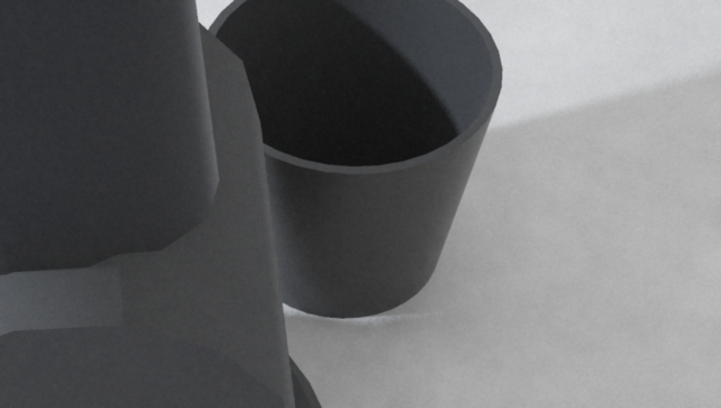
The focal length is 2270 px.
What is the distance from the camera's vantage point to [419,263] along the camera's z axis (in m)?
0.710

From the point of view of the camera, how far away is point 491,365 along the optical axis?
71.0 cm

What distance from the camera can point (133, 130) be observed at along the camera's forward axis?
1.643 ft

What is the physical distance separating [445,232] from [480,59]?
0.056 m

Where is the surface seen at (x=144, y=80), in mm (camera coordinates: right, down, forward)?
(-47, -27, 495)

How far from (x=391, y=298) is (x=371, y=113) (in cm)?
6.6

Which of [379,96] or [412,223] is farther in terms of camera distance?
[379,96]

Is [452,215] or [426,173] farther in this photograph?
[452,215]

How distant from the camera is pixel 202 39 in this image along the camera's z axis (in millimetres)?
598

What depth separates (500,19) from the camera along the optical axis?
2.700 ft

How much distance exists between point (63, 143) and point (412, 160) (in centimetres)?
18.6

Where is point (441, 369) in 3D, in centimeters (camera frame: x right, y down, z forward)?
(2.5, 5.2, 70.8)

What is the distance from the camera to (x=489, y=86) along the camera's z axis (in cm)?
68.7

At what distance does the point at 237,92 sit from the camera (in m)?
0.600

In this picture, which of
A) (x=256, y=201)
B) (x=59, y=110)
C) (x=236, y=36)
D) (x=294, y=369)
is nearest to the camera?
(x=59, y=110)

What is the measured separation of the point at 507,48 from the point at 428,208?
5.71 inches

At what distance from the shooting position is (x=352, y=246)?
2.250 ft

